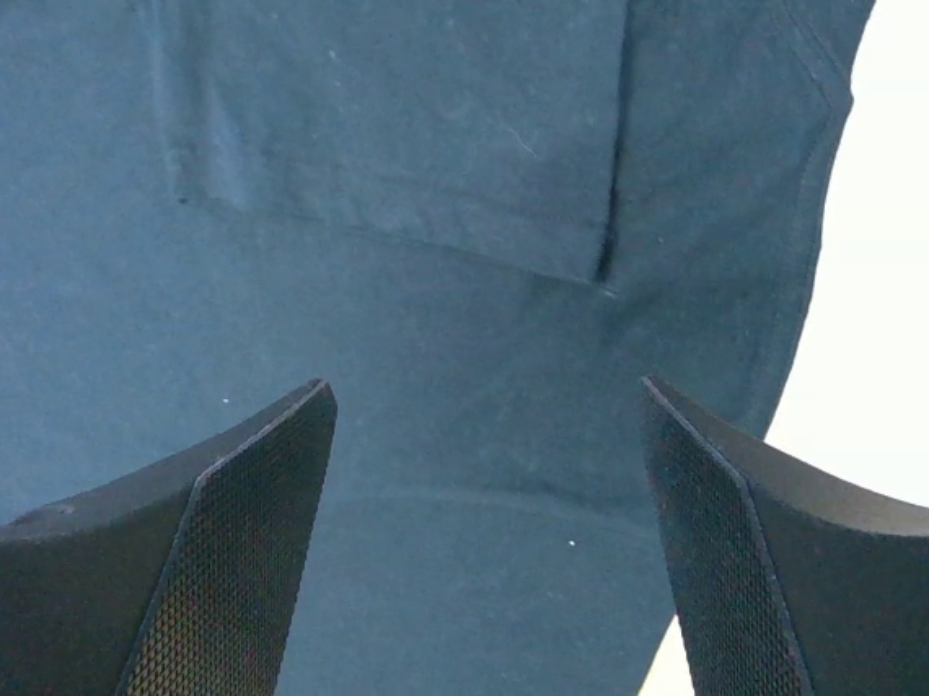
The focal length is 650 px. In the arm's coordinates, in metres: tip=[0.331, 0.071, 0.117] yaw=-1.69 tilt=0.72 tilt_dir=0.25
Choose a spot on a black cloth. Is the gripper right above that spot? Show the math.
Black cloth: at (546, 198)
Where the gripper would land: (572, 308)
Error right in the image ≈ -0.010 m
Error up in the image ≈ 0.040 m
Image right, in the arm's axes = (cos(yaw), sin(yaw)) = (cos(-1.69), sin(-1.69)) = (-0.119, -0.993)
Image up, in the arm's axes = (-sin(yaw), cos(yaw)) = (0.993, -0.119)
Move = error right × image right + error up × image up = -0.010 × (-0.119, -0.993) + 0.040 × (0.993, -0.119) = (0.041, 0.005) m
Target = tip + move = (0.331, 0.071) + (0.041, 0.005) = (0.372, 0.076) m
Distance to move = √(0.041² + 0.005²) = 0.041 m
Lined up (within 0.02 m)? 0.041 ≥ 0.02, so no
